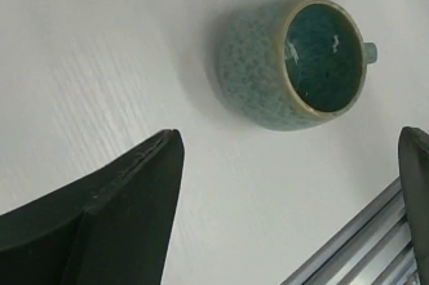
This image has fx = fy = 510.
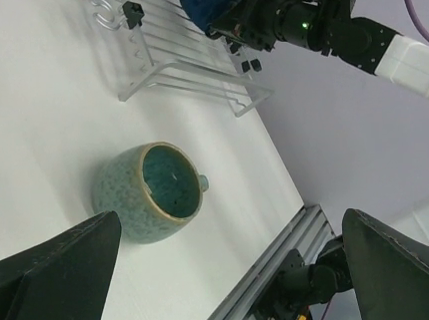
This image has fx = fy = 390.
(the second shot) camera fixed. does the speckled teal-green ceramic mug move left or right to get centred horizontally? Right
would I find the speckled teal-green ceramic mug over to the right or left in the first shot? Right
